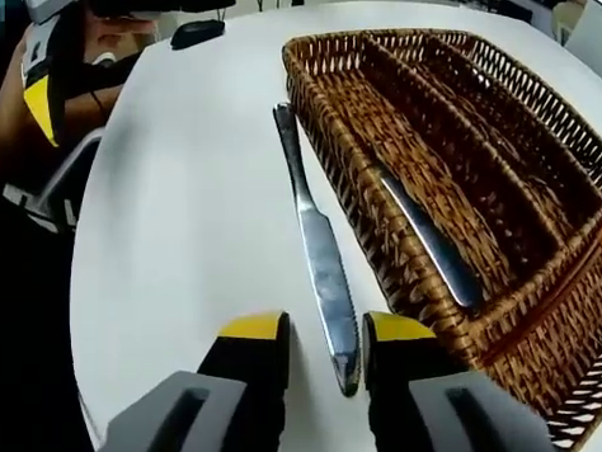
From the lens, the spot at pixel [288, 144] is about 199 mm away.
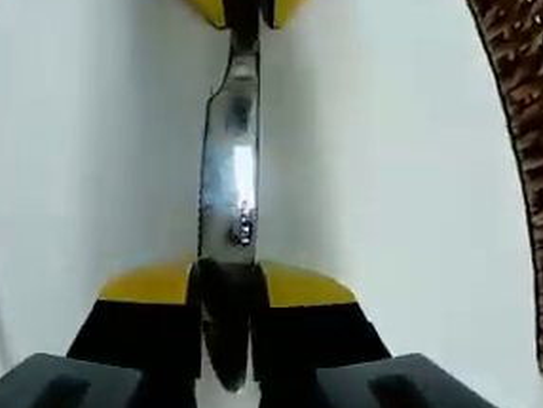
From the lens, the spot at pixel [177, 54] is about 139 mm away.
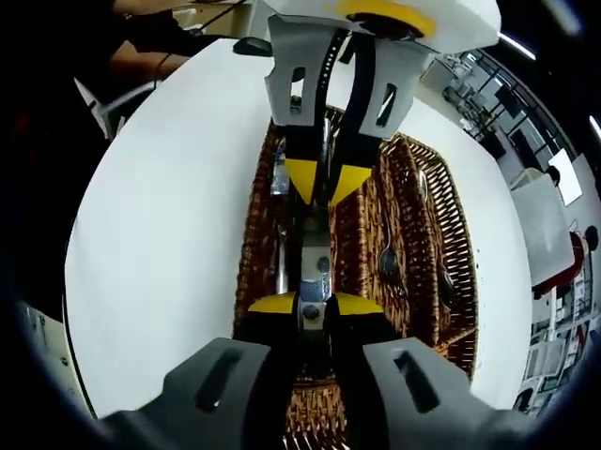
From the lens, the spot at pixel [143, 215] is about 140 mm away.
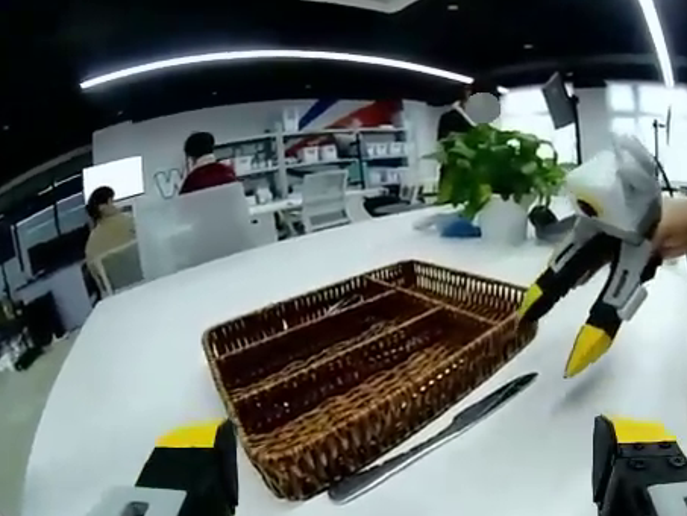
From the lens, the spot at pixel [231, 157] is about 4531 mm away.
